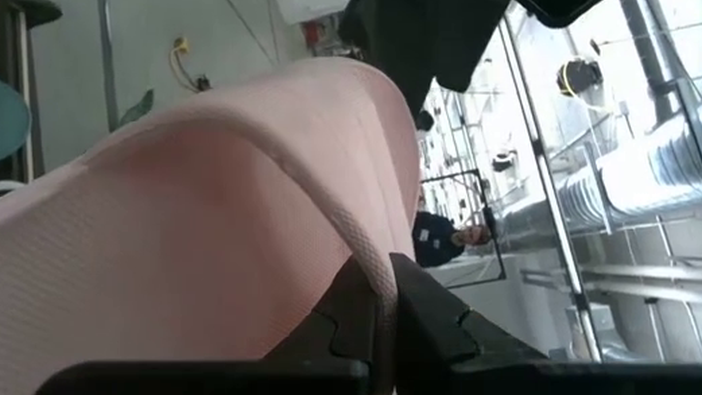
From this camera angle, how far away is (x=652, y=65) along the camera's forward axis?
2.71 meters

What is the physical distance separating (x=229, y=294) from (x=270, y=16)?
5.64m

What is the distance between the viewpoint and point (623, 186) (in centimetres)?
299.1

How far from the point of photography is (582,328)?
330.0 cm

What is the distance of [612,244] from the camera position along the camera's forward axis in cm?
395.6

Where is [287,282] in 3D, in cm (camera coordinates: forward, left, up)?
(13.9, 2.0, -2.7)

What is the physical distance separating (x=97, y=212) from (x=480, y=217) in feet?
12.62

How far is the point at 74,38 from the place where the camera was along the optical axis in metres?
1.85

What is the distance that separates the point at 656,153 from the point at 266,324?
3021 millimetres

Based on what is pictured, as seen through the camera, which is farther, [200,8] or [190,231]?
[200,8]

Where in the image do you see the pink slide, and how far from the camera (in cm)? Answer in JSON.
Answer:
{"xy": [293, 239], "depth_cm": 13.9}

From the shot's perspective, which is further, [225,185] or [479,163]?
[479,163]

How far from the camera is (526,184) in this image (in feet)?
13.76

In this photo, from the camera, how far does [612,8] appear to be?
308.5 cm

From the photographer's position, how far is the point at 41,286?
0.10 m

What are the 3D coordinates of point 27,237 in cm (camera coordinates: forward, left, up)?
(9.4, 7.3, -0.9)

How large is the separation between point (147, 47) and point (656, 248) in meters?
3.94

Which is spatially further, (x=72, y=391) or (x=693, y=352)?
(x=693, y=352)
